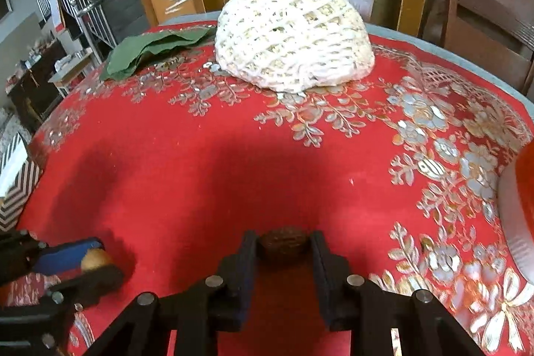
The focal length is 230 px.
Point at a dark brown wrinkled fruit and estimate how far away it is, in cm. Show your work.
Position in the image: (284, 244)
Edge pixels: (261, 249), (308, 241)
Span in pixels = √((308 - 261)² + (249 - 241)²) = 48 px
Real span ≈ 2.4 cm
Depth = focal length × real span / span in pixels = 230 × 2.4 / 48 = 11.5 cm
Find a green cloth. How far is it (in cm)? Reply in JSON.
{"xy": [136, 50], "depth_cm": 26.6}
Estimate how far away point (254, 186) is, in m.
0.152
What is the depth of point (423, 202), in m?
0.135
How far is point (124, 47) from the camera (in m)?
0.311
